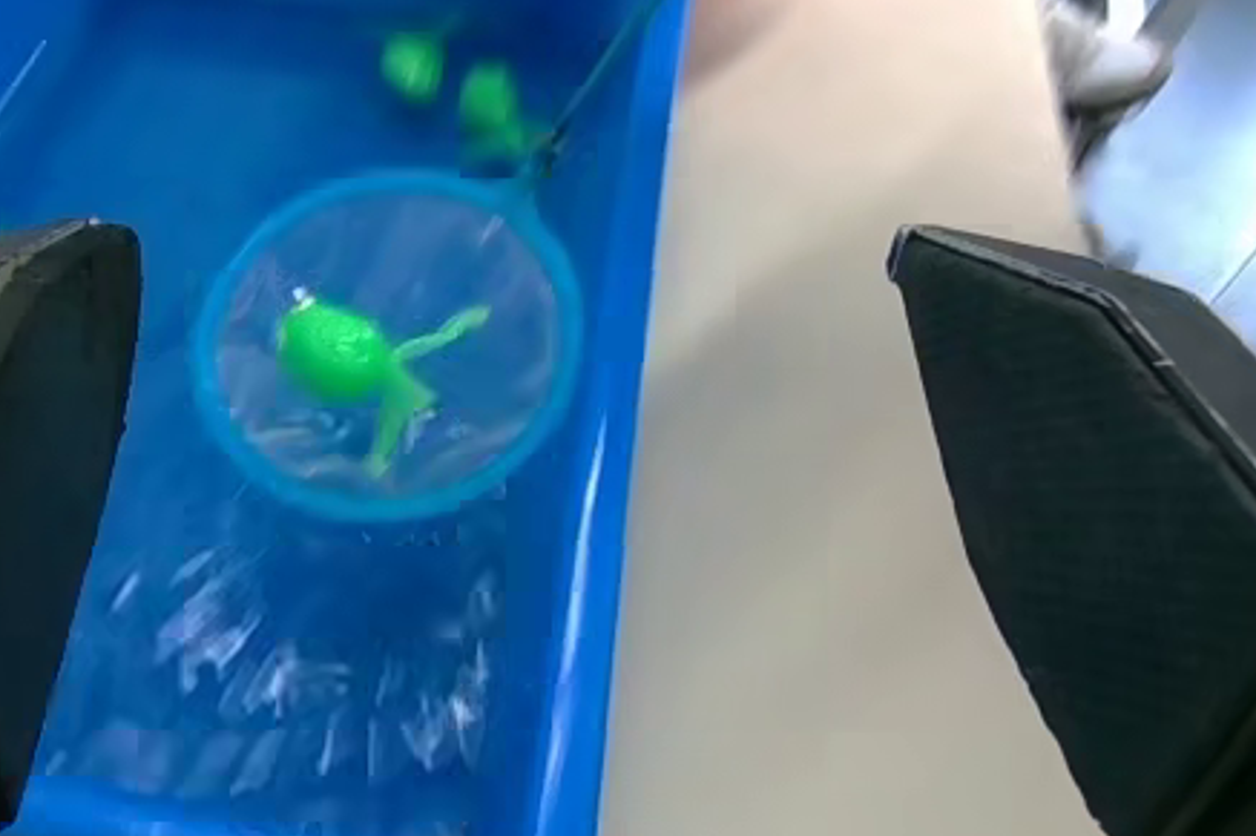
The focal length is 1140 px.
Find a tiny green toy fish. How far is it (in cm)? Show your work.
Pixel: (334, 351)
Edge pixels: (295, 308), (432, 393)
Span in the image = √((432 − 295)² + (393 − 308)²) = 161 px
Physical span ≈ 3.4 cm
Distance = focal length × physical span / span in the image = 1140 × 3.4 / 161 = 24.1 cm
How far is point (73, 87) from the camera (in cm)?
33.9
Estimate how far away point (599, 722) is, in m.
0.184
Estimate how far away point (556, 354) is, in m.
0.232
